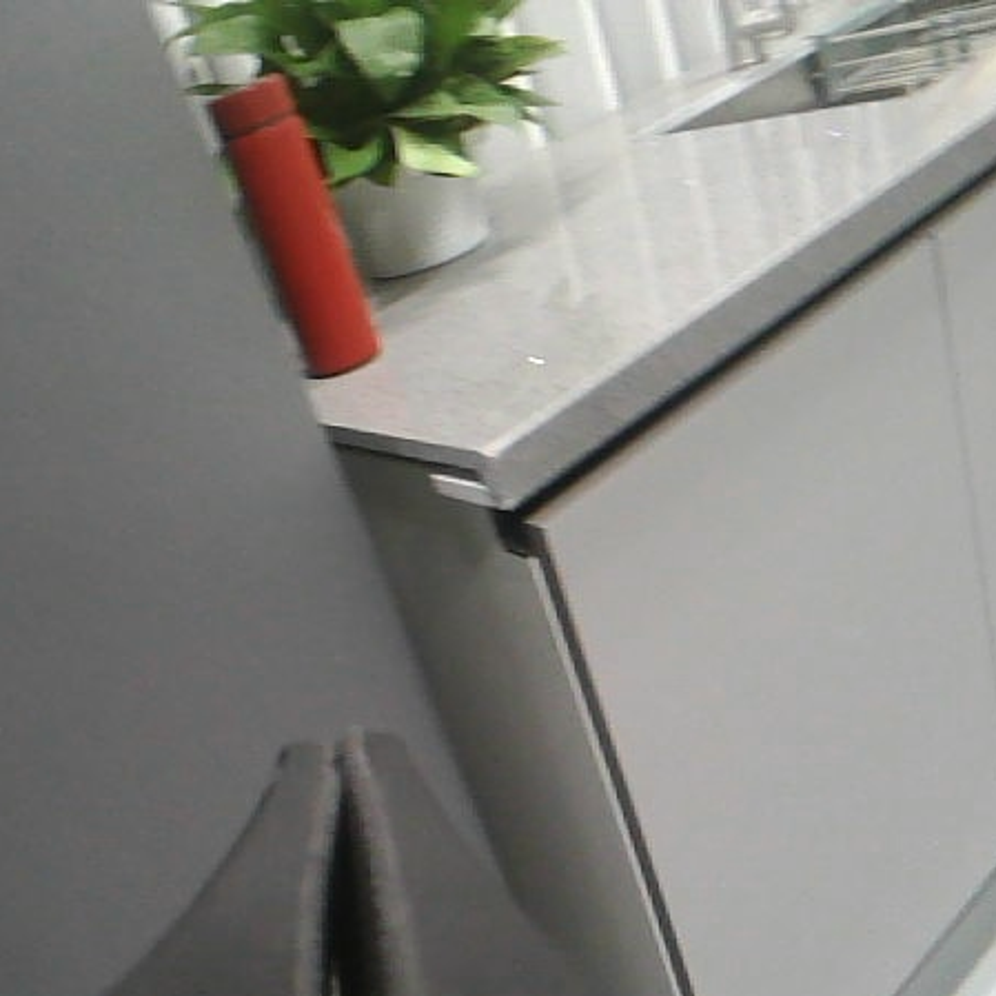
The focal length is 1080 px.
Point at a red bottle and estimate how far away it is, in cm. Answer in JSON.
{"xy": [305, 225], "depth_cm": 86.0}
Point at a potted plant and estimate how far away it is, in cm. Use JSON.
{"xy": [393, 89], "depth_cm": 96.0}
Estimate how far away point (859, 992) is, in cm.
108.2
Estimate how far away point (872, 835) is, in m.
1.036
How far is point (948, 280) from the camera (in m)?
0.929
